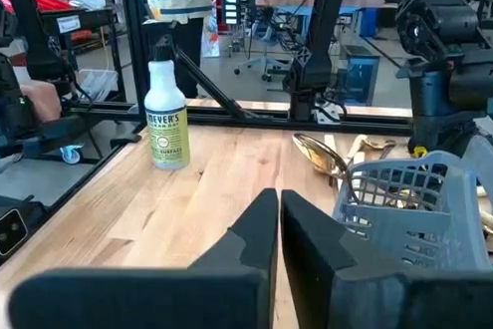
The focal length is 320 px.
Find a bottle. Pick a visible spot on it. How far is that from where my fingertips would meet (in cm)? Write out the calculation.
Where the fingertips would meet: pixel (281, 202), depth ≈ 10.9 cm
Bottle: pixel (165, 101), depth ≈ 51.9 cm
Ahead = object depth - fingertip depth = 51.9 - 10.9 = 41.0 cm
Right of the fingertips ≈ -14.5 cm
Down from the fingertips ≈ -9.1 cm
Straight-line distance = sqrt(ahead^2 + right^2 + down^2) = sqrt(41.0^2 + (-14.5)^2 + (-9.1)^2) = 44.4 cm
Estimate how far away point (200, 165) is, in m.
0.586
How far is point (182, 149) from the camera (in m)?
0.563
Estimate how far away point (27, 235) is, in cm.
41.2
